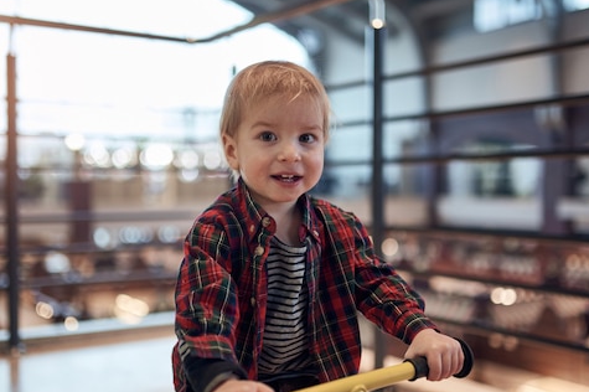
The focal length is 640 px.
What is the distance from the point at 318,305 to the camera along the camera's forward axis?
1.10m

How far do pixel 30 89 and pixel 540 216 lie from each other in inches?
401

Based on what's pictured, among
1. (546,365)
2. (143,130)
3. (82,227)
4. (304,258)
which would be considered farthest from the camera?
(82,227)

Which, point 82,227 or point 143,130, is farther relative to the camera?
point 82,227

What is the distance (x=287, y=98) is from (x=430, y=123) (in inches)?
493

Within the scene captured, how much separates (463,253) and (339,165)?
9.26 m

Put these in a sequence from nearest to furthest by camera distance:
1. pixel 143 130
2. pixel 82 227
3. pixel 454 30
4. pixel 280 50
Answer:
pixel 280 50
pixel 143 130
pixel 82 227
pixel 454 30

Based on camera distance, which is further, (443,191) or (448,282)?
(443,191)

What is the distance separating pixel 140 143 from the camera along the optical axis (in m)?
3.62

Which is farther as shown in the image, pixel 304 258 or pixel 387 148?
pixel 387 148

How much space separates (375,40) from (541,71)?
10.0 meters

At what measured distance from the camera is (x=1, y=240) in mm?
9077

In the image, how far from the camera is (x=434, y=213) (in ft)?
43.8

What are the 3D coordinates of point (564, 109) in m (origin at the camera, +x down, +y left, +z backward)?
(-1.47, -4.60, -10.83)

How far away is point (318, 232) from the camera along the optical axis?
3.64ft

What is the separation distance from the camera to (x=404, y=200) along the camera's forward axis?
44.3 feet

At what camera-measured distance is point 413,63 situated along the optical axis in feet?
42.9

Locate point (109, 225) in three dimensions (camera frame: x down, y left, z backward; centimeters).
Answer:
(54, 342, -1176)

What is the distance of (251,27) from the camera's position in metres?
2.57

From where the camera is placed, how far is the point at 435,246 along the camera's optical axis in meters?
11.6

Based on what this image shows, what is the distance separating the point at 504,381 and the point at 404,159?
518 centimetres

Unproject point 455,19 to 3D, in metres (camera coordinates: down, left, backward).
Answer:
(-3.50, -3.19, -12.67)

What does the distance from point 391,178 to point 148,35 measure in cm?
1145
